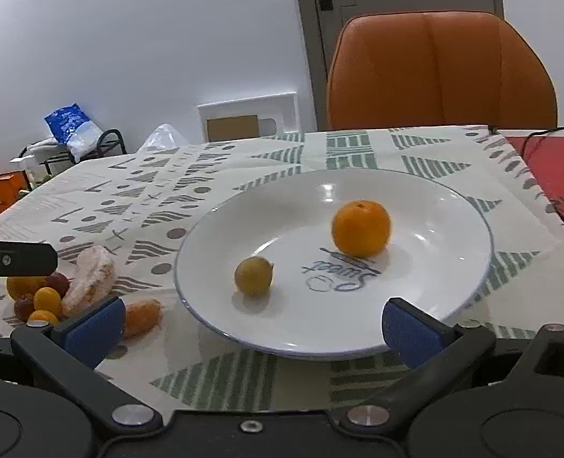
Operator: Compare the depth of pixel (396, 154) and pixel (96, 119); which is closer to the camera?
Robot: Pixel (396, 154) is nearer the lens.
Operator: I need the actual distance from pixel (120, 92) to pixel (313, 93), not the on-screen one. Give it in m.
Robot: Somewhere around 1.0 metres.
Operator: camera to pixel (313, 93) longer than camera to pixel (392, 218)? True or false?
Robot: true
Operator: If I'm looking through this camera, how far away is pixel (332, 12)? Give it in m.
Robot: It's about 1.5 metres away.
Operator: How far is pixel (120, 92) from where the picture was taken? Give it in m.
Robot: Maybe 1.8 metres.
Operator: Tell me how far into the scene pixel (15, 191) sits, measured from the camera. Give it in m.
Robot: Depth: 2.1 metres.
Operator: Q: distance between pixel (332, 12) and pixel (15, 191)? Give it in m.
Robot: It comes to 2.1 metres.
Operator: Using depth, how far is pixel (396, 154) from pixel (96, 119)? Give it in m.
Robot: approx 1.9 metres
